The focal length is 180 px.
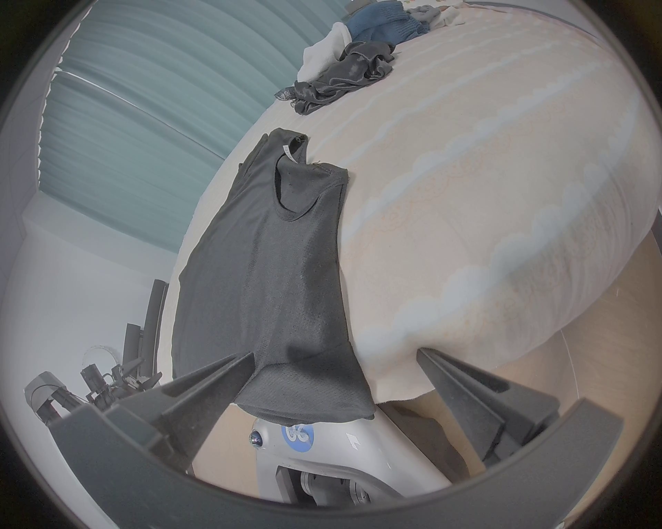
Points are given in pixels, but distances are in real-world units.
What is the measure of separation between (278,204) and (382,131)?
0.473 ft

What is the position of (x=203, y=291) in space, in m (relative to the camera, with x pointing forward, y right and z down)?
(0.313, -0.256, 0.055)

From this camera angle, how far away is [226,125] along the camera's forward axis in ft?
3.70

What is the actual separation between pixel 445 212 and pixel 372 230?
48 millimetres

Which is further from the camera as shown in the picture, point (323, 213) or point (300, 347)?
point (323, 213)

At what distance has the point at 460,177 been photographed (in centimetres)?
8.8

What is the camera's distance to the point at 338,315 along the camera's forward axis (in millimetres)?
113

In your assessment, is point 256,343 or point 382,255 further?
point 256,343

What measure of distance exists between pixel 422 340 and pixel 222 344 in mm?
239

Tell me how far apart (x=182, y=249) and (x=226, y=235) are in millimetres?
866

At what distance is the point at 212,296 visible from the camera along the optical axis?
0.27 metres

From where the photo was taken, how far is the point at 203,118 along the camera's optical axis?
1002mm

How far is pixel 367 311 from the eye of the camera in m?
0.10

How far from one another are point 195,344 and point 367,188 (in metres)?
0.38

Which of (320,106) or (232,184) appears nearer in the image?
(320,106)

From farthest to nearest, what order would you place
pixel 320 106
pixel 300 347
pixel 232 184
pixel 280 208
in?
pixel 232 184 → pixel 320 106 → pixel 280 208 → pixel 300 347

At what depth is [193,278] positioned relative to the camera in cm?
40.1

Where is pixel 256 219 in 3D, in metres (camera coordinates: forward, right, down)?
(0.247, -0.109, -0.065)

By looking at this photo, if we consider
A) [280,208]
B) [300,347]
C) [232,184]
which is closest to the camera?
[300,347]

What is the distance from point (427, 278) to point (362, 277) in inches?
1.56

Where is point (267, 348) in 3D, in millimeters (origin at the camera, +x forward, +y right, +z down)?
(140, -54, 72)

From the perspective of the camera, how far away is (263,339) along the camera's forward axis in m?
0.15

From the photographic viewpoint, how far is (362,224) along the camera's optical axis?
12.6 cm
